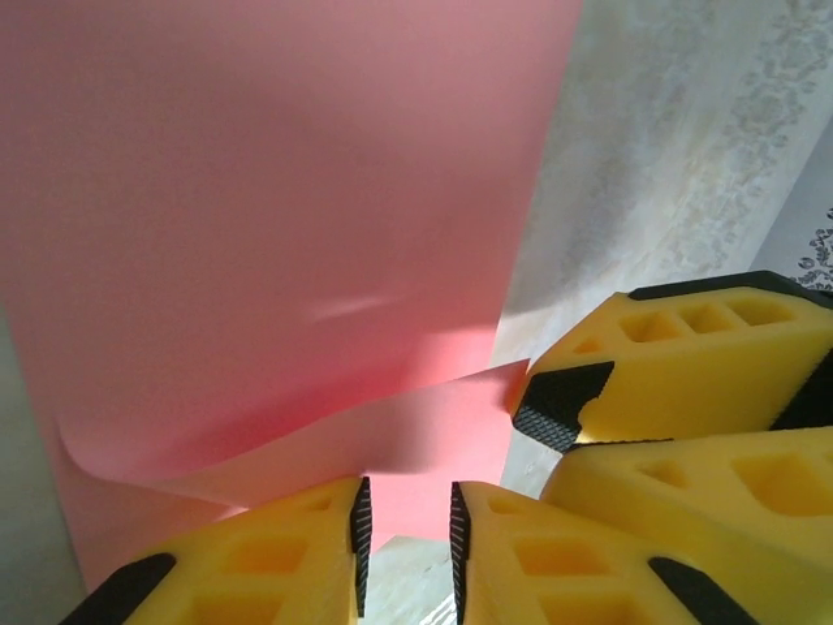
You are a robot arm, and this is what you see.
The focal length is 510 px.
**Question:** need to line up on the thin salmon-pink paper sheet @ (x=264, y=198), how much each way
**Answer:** Left 20 mm, up 56 mm.

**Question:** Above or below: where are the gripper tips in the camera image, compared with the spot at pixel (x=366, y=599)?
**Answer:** Above.

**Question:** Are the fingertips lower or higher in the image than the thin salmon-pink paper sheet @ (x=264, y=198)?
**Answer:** Lower.

